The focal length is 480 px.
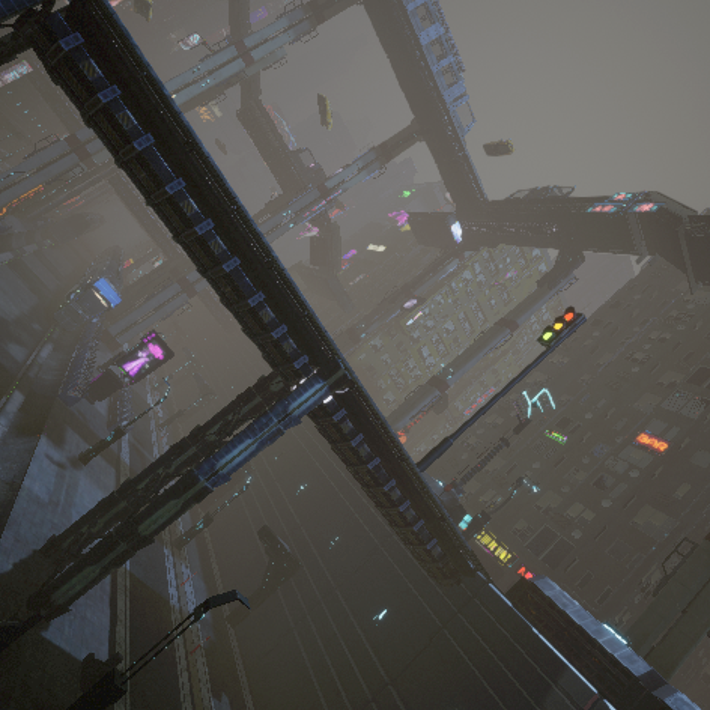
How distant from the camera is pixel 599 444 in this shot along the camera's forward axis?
38.5 m

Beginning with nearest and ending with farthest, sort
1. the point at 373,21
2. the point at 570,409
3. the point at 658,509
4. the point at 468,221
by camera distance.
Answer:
1. the point at 658,509
2. the point at 570,409
3. the point at 373,21
4. the point at 468,221

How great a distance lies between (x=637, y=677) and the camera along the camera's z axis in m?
17.5

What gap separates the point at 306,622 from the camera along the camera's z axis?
25.8m

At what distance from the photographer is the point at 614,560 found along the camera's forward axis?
1232 inches

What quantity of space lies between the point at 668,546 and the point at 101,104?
36.9 meters

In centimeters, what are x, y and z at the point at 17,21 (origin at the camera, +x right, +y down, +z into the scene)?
(-874, -866, 1225)

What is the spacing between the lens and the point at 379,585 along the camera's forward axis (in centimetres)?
2538

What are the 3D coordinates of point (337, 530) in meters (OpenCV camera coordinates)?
(-1.01, 10.58, 29.92)

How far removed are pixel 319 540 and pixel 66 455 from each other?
14.8 m

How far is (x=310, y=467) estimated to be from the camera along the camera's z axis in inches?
1413

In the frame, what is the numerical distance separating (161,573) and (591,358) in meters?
39.8

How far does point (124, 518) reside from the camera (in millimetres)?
17900

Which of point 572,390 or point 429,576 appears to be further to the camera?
point 572,390

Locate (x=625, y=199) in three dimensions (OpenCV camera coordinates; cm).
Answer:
(2208, -1277, 3820)

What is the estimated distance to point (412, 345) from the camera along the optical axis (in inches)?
3007

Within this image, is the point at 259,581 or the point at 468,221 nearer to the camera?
the point at 259,581

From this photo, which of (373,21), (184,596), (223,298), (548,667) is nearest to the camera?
(223,298)

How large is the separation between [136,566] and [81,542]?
24.7 feet

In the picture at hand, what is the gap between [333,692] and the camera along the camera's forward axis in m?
22.2

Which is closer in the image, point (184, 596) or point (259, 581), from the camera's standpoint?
point (184, 596)

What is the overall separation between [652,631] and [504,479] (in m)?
17.0

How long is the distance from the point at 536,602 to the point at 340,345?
40150mm
